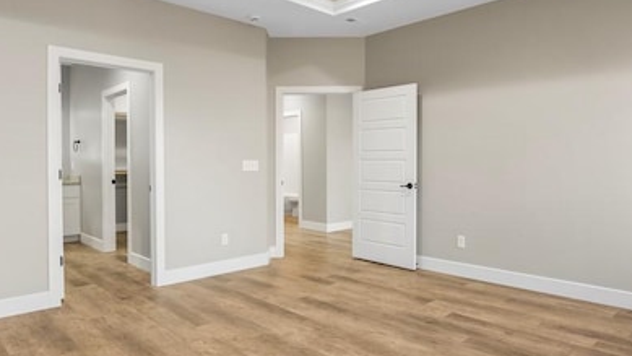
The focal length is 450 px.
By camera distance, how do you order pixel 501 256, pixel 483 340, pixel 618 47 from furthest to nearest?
pixel 501 256
pixel 618 47
pixel 483 340

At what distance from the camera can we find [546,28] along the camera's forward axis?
4.29 m

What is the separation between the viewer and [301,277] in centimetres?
498

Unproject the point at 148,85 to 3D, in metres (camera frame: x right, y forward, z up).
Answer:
(-1.87, 5.01, 1.04)

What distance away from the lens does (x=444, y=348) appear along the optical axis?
10.1 feet

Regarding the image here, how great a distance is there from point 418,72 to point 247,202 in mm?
2571

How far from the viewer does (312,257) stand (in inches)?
236

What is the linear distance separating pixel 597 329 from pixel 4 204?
4.76 metres

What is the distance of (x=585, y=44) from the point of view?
405cm

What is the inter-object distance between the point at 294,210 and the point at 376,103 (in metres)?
5.00

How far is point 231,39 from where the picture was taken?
518cm

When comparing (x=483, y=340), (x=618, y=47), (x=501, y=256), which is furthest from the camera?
(x=501, y=256)

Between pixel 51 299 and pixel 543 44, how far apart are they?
507 centimetres

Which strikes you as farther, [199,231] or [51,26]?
[199,231]

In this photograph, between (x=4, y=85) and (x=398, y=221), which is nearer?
(x=4, y=85)

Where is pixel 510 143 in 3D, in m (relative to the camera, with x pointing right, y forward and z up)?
(2.00, 4.60, 0.35)

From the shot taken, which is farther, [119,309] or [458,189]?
[458,189]

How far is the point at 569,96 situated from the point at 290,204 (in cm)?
698

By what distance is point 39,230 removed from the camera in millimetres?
3854

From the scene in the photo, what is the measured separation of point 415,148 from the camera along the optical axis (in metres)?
5.29

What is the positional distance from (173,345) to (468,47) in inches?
161

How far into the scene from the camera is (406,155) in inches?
210

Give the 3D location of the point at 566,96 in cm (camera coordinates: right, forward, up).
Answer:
(236, 420, 77)
